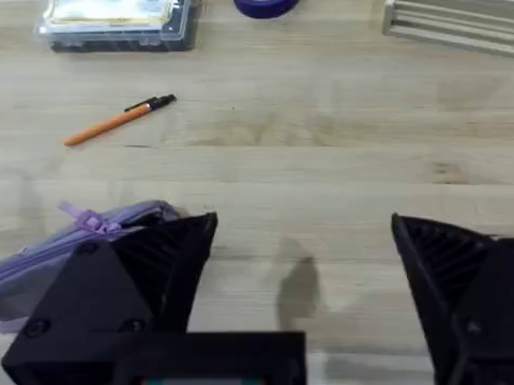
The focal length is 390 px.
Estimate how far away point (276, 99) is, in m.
0.491
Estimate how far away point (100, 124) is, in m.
0.488
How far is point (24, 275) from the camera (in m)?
0.349
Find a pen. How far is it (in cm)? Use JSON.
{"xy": [141, 108], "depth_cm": 48.8}
